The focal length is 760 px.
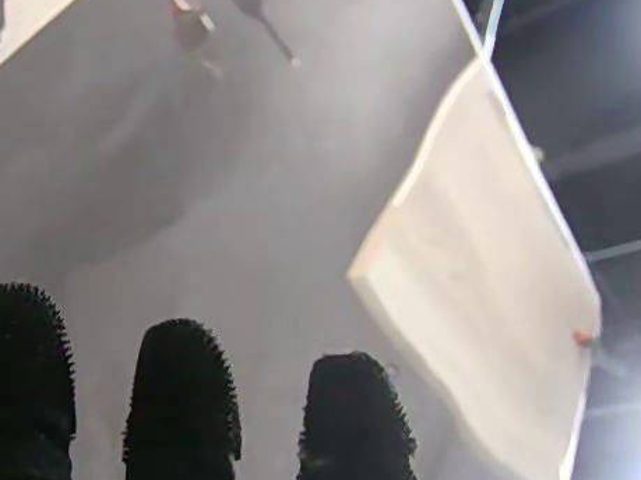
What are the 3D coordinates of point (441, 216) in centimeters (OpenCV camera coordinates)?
(15.3, -2.6, 107.5)

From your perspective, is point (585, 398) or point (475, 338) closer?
point (475, 338)

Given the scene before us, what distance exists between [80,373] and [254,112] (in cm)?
35.8

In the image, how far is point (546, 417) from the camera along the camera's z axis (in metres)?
1.183

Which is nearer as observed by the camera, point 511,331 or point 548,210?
point 511,331

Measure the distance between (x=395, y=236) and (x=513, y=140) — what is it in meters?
0.380

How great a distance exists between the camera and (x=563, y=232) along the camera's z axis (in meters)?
1.361

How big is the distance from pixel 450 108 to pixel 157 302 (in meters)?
0.619

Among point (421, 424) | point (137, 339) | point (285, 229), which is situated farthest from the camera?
point (421, 424)

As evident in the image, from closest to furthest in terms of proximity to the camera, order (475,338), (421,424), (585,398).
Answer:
(421,424) → (475,338) → (585,398)

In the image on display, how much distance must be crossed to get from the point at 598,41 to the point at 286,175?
335.6cm

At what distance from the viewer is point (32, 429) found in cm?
9.1

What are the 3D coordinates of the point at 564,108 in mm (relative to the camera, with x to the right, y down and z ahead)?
(1056, -567, 3809)

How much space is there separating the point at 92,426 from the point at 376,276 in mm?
437

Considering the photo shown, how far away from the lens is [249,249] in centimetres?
78.1

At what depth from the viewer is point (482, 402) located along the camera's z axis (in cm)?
105.5

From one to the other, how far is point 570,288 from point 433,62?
452 millimetres

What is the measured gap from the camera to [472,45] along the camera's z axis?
123.9 centimetres

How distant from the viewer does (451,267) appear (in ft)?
3.509

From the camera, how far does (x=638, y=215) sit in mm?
3434

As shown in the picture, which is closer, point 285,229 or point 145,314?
point 145,314

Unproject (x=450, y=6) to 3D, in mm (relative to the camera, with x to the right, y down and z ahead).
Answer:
(175, -330, 1208)

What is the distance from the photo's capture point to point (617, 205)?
3.490 meters
